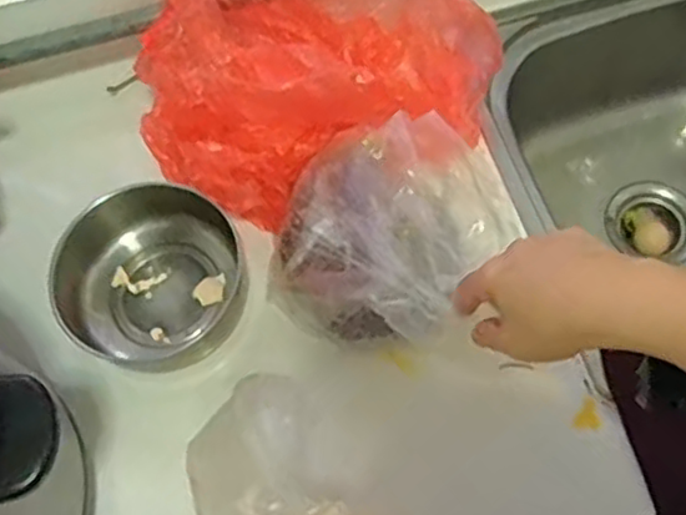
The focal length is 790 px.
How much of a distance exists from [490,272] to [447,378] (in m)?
0.17

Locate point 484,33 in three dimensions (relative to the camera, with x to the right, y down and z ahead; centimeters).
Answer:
(12.5, -19.7, 68.0)

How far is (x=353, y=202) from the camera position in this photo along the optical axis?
0.61m

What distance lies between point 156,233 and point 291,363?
0.17 metres

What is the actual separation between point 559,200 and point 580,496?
44.3 cm

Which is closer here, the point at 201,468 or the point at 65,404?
the point at 201,468

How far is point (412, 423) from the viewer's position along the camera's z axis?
0.62 m

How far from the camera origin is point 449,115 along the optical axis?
0.65m

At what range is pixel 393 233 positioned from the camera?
59.3 cm

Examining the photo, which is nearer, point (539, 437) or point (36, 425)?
point (36, 425)

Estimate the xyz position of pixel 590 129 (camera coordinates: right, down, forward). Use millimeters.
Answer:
(300, -155, 932)

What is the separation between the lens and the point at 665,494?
0.62m

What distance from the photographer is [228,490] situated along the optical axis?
51.6 cm

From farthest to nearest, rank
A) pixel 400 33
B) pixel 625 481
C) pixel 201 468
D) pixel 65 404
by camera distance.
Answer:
pixel 400 33 → pixel 65 404 → pixel 625 481 → pixel 201 468

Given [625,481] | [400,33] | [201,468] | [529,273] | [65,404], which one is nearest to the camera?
[529,273]

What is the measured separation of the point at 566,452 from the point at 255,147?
1.153 ft

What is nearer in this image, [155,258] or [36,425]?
[36,425]

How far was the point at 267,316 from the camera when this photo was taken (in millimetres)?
668

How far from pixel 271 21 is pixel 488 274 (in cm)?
35.7

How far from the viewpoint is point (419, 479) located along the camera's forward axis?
61.2cm

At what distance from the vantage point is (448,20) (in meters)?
0.68

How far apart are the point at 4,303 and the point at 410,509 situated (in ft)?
1.24

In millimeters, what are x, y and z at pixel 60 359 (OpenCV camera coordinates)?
(-229, 83, 667)
